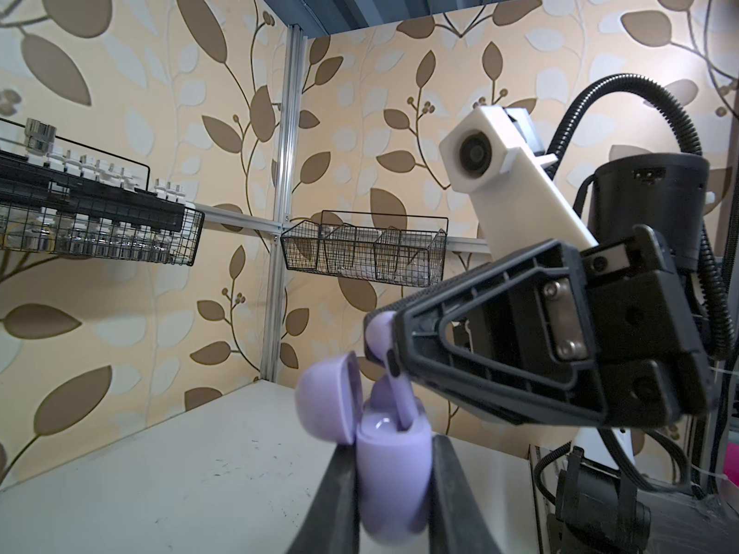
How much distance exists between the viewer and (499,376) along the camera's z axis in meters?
0.098

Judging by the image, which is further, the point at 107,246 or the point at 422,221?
the point at 422,221

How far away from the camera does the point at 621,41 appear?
59.4 cm

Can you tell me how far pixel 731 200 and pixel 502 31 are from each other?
1.860 ft

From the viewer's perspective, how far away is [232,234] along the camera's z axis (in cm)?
80.8

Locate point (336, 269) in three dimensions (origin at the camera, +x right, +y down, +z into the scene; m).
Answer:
(-0.080, -0.017, 0.792)

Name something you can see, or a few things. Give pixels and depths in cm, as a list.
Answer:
- pale lavender charging case [391, 479]: 7.2 cm

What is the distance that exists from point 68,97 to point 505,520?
898 mm

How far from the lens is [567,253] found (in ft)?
0.371

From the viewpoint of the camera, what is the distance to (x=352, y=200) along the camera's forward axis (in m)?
0.850

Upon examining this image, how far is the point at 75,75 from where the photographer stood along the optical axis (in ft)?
1.699

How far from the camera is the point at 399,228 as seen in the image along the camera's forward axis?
0.788 metres

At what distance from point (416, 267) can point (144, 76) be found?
2.036 feet

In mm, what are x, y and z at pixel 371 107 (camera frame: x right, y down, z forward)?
(10, -426, 832)

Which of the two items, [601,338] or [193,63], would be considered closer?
[601,338]

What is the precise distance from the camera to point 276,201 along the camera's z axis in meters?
0.927

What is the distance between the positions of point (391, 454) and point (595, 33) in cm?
88.9
